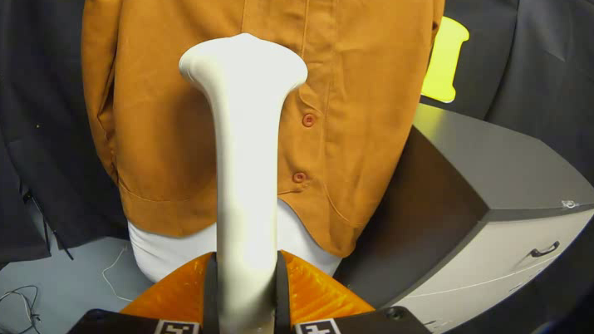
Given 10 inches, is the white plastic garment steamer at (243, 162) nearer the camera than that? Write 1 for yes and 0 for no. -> 1
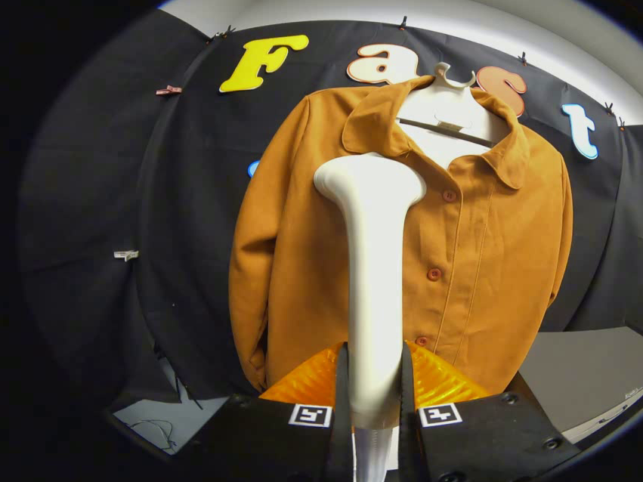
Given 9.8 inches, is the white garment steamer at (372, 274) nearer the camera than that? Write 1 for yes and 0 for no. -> 1
